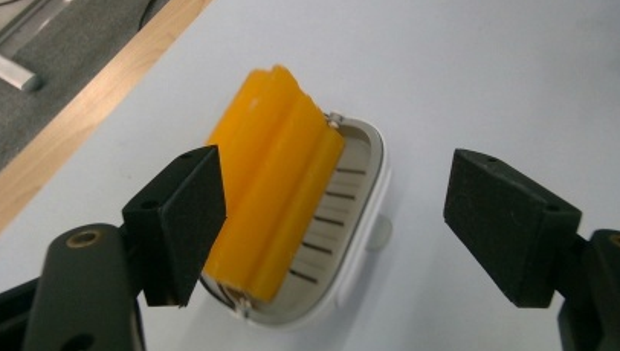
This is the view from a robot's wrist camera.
What's the depth of the small white slotted dish at (348,246) in this frame? Measure in cm. Return JSON.
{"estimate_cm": 18.0}
What's the depth of pixel (344,84) in this frame? Measure in cm. Return JSON.
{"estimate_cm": 27.0}
What's the depth of pixel (365,222) in this frame? Measure in cm. Return JSON.
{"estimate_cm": 18.8}
What's the depth of the orange ridged block at (275,183) in this frame? Measure in cm. Return JSON.
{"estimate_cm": 18.4}
What's the depth of pixel (617,64) in this frame? Measure in cm. Return JSON.
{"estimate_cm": 26.2}
What's the depth of pixel (515,161) in this frame? Measure in cm. Return JSON.
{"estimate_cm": 23.5}
Could you check if pixel (322,307) is closer to the camera than 7 centimetres? Return JSON.
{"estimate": false}
